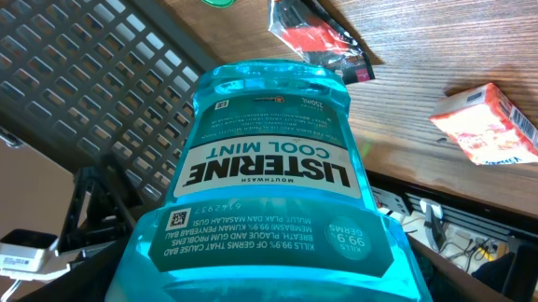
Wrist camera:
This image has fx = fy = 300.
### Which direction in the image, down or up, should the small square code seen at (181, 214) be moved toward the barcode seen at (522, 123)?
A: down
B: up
B: up

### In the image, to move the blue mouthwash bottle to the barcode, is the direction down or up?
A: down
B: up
B: up

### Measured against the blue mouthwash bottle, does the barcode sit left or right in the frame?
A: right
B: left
A: right

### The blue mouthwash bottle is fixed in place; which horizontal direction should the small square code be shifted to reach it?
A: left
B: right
B: right

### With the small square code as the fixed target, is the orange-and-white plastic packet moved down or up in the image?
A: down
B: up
A: down

